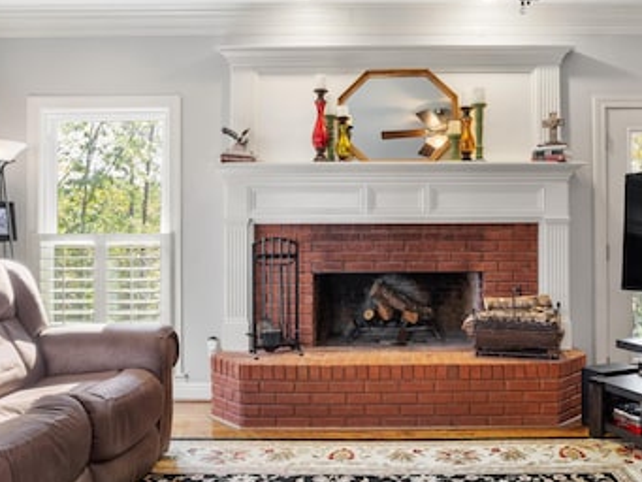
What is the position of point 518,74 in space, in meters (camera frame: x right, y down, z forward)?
(1.35, -1.13, 3.67)

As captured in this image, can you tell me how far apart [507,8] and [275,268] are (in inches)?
91.5

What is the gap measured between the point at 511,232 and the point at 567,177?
20.1 inches

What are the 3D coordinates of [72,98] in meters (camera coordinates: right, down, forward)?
(-1.65, -0.97, 4.10)

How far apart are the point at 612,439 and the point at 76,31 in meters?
4.23

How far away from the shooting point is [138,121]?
4.13 meters

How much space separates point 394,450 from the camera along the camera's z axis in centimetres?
290

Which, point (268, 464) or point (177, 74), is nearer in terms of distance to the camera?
point (268, 464)

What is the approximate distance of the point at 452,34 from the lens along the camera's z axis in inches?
145

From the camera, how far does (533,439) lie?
116 inches

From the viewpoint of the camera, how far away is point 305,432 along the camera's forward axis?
328 centimetres

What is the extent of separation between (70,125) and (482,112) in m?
2.85

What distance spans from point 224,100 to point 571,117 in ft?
7.75

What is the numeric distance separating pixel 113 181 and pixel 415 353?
2.38 meters

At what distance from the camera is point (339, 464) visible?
2769mm

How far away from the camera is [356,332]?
398 centimetres

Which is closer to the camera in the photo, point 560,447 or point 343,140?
point 560,447

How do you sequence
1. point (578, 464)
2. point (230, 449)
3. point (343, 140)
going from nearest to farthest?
point (578, 464)
point (230, 449)
point (343, 140)

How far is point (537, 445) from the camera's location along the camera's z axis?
9.40 ft

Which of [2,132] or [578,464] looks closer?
[578,464]

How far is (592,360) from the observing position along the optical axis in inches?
142

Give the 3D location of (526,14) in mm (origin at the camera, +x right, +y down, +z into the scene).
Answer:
(1391, -1532, 3626)

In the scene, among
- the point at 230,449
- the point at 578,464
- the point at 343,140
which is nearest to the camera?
the point at 578,464
